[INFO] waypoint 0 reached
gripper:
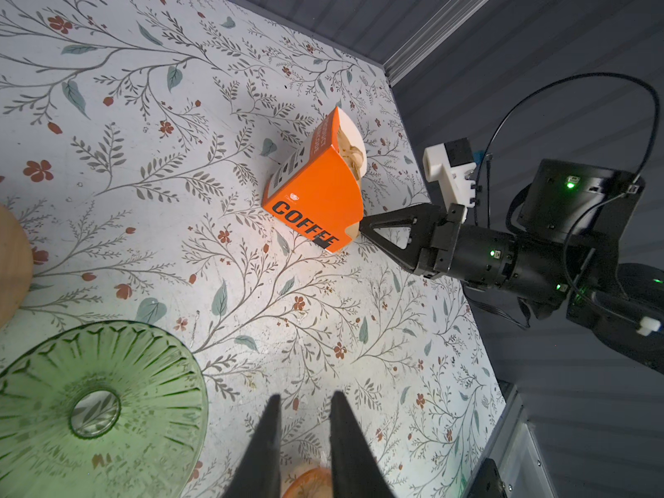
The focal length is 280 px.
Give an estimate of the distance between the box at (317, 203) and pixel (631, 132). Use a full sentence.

distance from the box at (317, 203) to pixel (631, 132) is roughly 523 mm

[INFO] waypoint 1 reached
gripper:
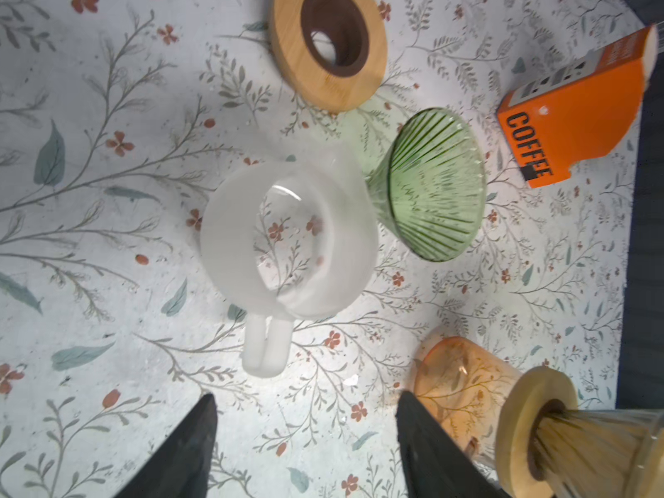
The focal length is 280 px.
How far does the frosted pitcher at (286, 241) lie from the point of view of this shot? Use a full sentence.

The frosted pitcher at (286, 241) appears at a camera distance of 223 mm.

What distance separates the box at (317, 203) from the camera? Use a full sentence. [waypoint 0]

The box at (317, 203) lies at roughly 291 mm from the camera.

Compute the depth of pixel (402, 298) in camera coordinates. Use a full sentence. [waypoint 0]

Pixel (402, 298) is at a depth of 450 mm.

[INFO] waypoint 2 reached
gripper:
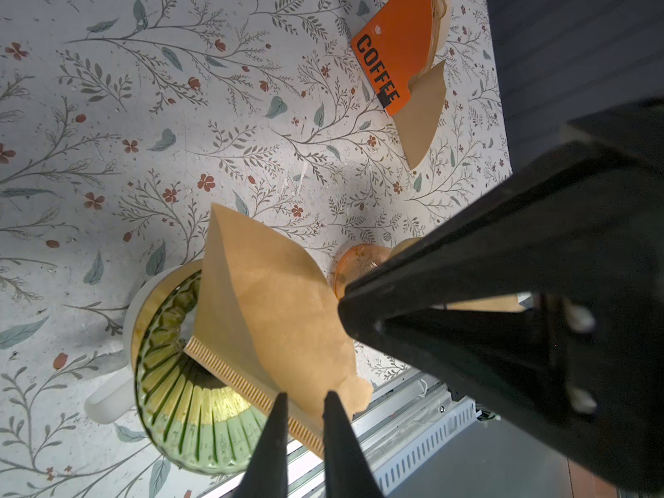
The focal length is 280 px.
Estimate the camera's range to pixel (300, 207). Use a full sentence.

The distance from the camera to pixel (300, 207) is 332 mm.

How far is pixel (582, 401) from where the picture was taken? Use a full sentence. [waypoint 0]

The distance from the camera to pixel (582, 401) is 575 mm.

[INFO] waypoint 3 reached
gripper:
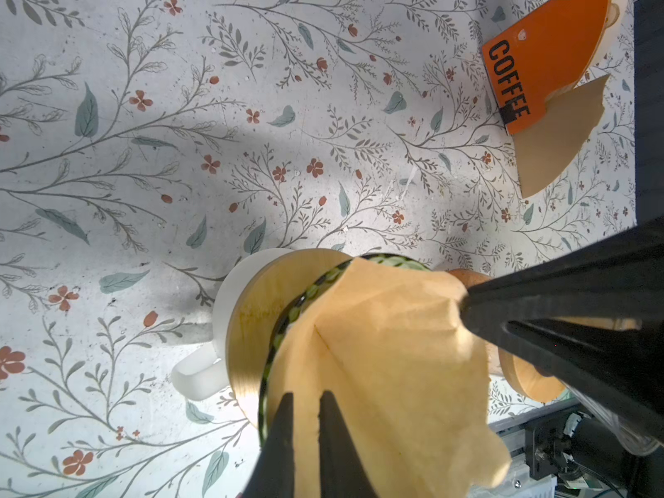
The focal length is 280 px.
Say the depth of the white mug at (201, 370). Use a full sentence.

Along the camera's viewing axis, the white mug at (201, 370) is 159 mm out.

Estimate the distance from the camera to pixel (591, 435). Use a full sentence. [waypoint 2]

The image puts pixel (591, 435) at a depth of 70 mm.

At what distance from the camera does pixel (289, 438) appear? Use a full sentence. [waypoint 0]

The range from the camera to pixel (289, 438) is 263 mm.

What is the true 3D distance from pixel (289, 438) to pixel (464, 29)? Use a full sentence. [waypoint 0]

Taking depth into account, pixel (289, 438) and pixel (464, 29) are 747 mm apart.

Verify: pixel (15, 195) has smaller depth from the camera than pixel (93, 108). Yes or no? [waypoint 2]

Yes

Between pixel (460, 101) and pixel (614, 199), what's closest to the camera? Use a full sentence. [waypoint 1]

The nearer to the camera, of pixel (460, 101) and pixel (614, 199), is pixel (460, 101).

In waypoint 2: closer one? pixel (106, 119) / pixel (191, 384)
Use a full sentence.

Weighing pixel (106, 119) against pixel (191, 384) for camera distance, the nearer is pixel (191, 384).

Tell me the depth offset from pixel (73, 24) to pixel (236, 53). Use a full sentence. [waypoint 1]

The depth gap between pixel (73, 24) and the farther pixel (236, 53) is 48 mm.

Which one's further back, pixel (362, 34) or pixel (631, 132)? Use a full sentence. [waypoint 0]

Ranking pixel (362, 34) and pixel (631, 132) by depth, the farther comes out as pixel (362, 34).

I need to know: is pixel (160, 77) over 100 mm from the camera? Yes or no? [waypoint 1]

Yes

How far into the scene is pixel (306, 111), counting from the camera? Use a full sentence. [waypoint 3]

The camera sees pixel (306, 111) at a depth of 258 mm.

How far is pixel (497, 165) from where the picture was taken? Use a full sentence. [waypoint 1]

The distance from the camera to pixel (497, 165) is 363 mm.

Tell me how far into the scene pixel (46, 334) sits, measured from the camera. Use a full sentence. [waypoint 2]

In camera coordinates, pixel (46, 334) has a depth of 192 mm.

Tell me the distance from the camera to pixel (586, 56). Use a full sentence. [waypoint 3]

Seen from the camera, pixel (586, 56) lies at a depth of 315 mm.

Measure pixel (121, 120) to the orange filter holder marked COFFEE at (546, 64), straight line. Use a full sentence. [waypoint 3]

Going straight from pixel (121, 120) to the orange filter holder marked COFFEE at (546, 64) covers 431 mm.

